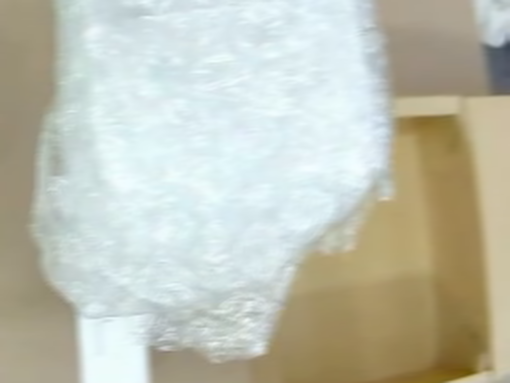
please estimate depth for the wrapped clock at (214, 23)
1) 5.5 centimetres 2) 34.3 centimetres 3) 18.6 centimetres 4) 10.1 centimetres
4
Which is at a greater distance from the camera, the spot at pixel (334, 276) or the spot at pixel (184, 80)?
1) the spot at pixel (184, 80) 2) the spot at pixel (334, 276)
2
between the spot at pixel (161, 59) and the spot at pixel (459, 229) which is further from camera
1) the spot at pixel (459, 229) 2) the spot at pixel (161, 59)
1
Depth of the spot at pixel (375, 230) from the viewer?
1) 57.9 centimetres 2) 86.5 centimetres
1
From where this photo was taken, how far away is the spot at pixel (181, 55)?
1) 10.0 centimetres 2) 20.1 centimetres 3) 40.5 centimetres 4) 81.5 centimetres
1
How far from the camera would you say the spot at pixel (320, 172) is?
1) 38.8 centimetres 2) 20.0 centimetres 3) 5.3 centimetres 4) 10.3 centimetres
4
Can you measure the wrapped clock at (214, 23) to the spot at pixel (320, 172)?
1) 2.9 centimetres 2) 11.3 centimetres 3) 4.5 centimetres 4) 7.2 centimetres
1
